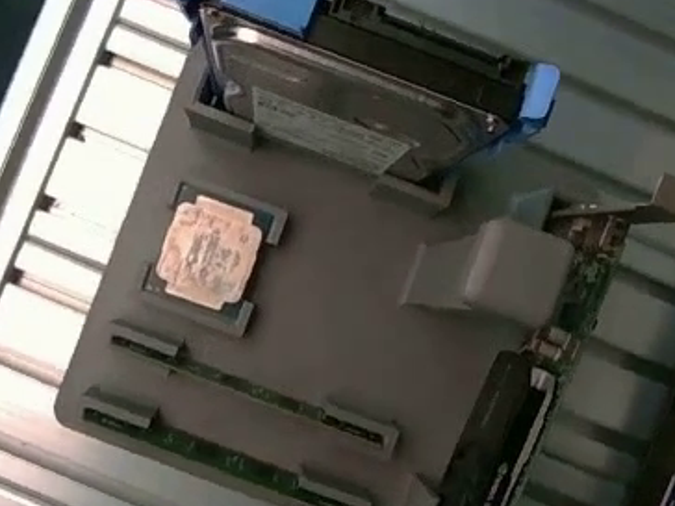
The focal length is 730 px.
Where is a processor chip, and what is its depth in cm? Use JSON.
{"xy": [214, 238], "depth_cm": 34.7}
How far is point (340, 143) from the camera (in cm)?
30.5
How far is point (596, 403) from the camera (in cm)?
37.1
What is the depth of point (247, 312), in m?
0.350
